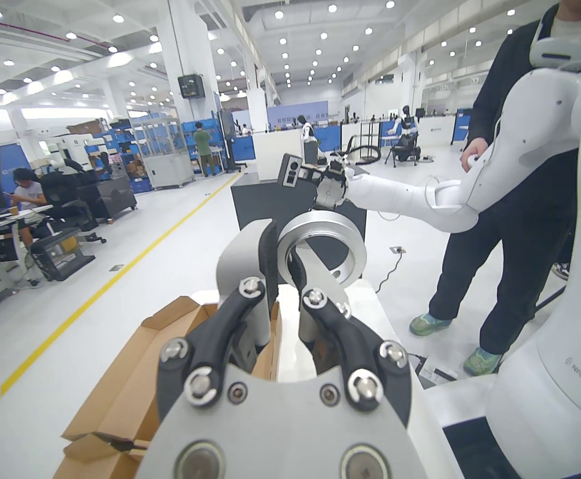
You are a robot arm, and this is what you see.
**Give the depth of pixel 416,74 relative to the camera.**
6.04 meters

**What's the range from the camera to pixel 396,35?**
5.87 meters

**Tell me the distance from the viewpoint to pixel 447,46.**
5.64 meters

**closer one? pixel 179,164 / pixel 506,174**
pixel 506,174

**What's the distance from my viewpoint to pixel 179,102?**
5.46 meters

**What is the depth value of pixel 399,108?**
6.24 meters

